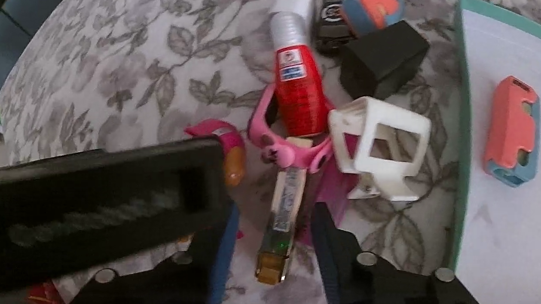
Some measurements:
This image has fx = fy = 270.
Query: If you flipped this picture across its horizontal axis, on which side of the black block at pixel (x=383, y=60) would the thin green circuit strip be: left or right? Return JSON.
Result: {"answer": "left"}
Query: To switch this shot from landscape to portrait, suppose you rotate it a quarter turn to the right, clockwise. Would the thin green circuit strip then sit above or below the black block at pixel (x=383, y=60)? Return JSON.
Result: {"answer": "above"}
